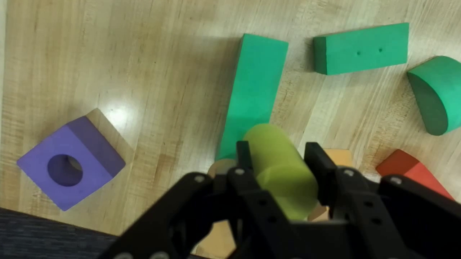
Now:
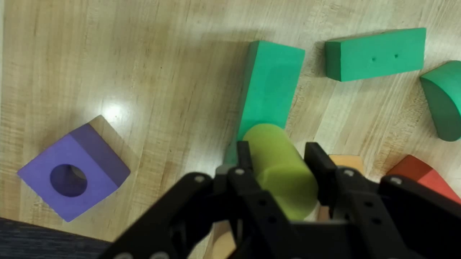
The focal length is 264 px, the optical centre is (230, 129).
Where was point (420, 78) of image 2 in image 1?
[407, 73]
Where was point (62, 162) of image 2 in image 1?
[59, 152]
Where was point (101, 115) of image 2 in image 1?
[97, 108]
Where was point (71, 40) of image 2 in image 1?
[70, 35]
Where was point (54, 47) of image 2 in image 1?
[53, 42]
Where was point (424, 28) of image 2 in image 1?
[407, 23]
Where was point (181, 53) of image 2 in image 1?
[174, 48]
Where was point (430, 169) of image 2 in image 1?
[418, 164]
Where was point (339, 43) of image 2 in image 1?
[324, 38]
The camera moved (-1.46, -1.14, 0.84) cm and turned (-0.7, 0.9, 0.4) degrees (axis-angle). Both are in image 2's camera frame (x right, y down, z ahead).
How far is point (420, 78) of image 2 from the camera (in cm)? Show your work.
Same point in image 1: (407, 73)
Lens distortion: small
With the camera's turn undone = (407, 73) rotated by (0.7, -0.9, -0.4) degrees = (401, 69)
Disparity in x = 401 - 420 = -19 px
Pixels from centre = 401 - 230 = 171 px
Depth = (focal length * move right - pixels from centre * move ahead) / disparity = (264 * (-1.46) - 171 * 0.84) / (-19) = (-385.44 - 143.64) / (-19) = -529.08 / (-19) = 27.8 cm
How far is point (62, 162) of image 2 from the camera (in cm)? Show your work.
Same point in image 1: (59, 152)
Lens distortion: small
With the camera's turn undone = (59, 152) rotated by (0.7, -0.9, -0.4) degrees = (53, 150)
Disparity in y = 150 - 162 = -12 px
Pixels from centre = 150 - 129 = 21 px
Depth = (focal length * move down - pixels from centre * move ahead) / disparity = (264 * (-1.14) - 21 * 0.84) / (-12) = (-300.96 - 17.64) / (-12) = -318.6 / (-12) = 26.6 cm
